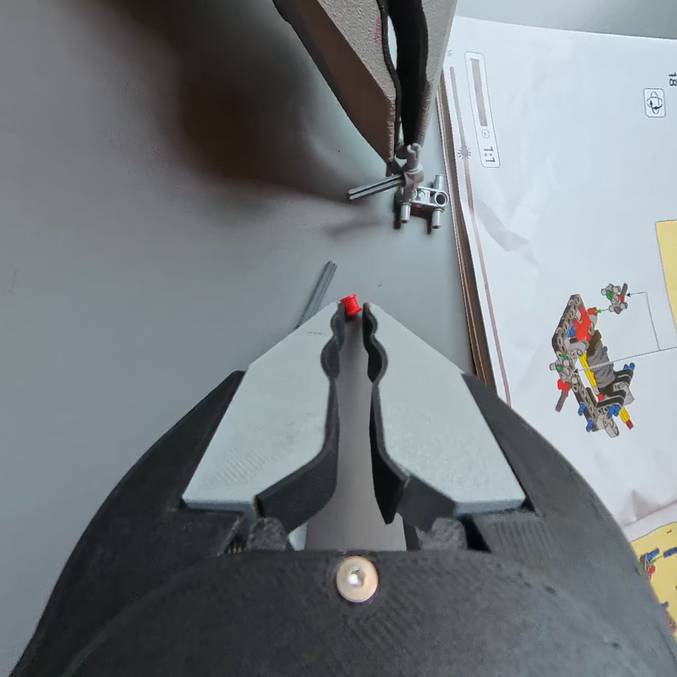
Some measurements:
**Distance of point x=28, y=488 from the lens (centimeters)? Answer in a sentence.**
Point x=28, y=488 is at a depth of 12.8 cm.

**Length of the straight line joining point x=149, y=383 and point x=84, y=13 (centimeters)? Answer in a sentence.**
Point x=84, y=13 lies at a distance from point x=149, y=383 of about 13.7 cm.

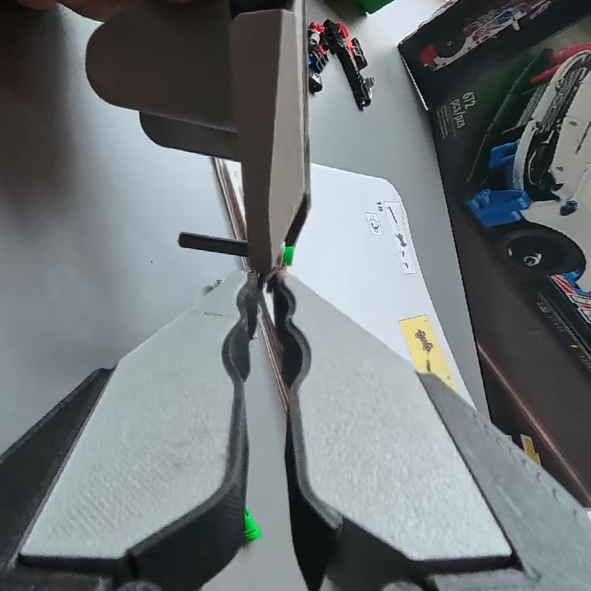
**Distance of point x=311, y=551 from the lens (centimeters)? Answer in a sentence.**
Point x=311, y=551 is at a depth of 7.3 cm.

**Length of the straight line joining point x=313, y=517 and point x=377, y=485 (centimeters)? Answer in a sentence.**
Point x=377, y=485 lies at a distance from point x=313, y=517 of about 1.1 cm.

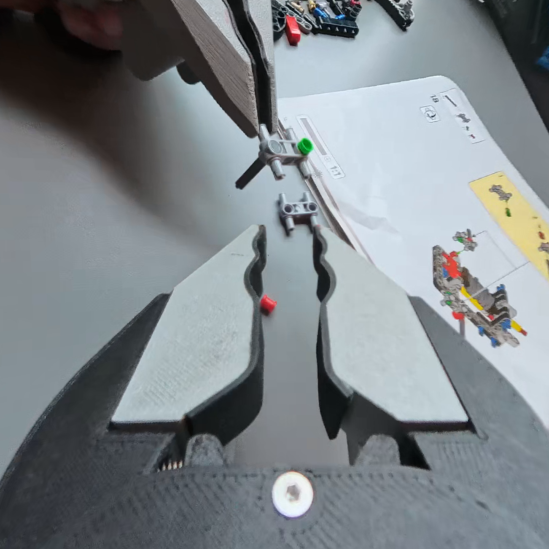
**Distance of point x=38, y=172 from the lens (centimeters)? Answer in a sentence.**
Point x=38, y=172 is at a depth of 17.6 cm.

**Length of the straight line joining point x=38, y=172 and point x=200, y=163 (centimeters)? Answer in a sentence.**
Point x=200, y=163 lies at a distance from point x=38, y=172 of about 8.1 cm.

